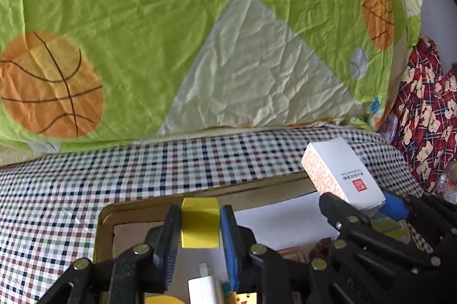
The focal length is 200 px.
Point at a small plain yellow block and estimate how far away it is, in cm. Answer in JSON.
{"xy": [199, 222], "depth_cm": 11.8}
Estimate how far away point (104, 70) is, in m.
0.192
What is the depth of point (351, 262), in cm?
6.1
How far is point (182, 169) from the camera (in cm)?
26.1
